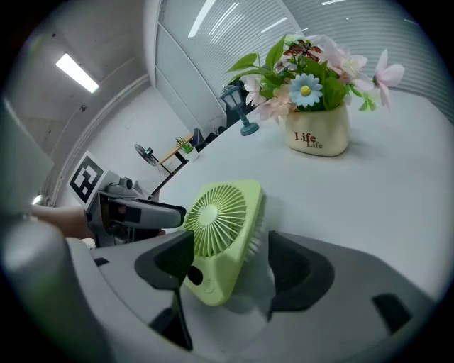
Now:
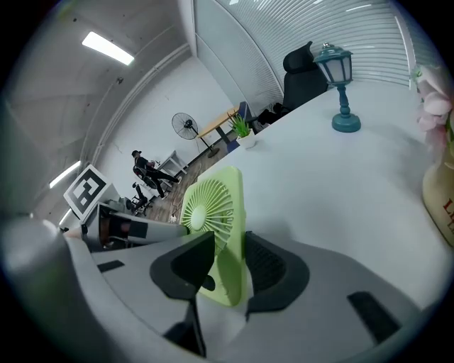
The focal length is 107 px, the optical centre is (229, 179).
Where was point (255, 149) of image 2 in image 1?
[198, 160]
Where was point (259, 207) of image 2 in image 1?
[195, 187]
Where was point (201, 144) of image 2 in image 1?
[162, 171]
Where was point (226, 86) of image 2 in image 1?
[182, 115]
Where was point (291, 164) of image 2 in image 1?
[214, 161]
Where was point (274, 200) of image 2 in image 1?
[203, 181]
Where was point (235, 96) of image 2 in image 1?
[191, 123]
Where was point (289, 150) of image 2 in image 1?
[215, 155]
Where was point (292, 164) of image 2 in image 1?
[215, 161]
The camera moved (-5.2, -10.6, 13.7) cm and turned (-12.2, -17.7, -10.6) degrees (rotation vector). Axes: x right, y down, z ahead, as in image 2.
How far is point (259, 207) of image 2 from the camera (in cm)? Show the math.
Match in image 1: (195, 187)
Lens distortion: small
Corrected for the turn = (195, 187) rotated by (12.2, 17.7, 10.6) degrees = (230, 161)
Shift in y = 161 - 207 = -46 px
Pixels from centre = 161 - 179 = -18 px
Depth = (focal length × move down - pixels from centre × move ahead) / shift = (107 × (-10.6) - (-18) × 13.7) / (-46) = (-1134.2 - (-246.6)) / (-46) = -887.6 / (-46) = 19.3 cm
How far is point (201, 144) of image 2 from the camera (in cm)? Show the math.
Match in image 1: (162, 171)
Lens distortion: too large to triangulate
Estimated depth ≈ 322.9 cm
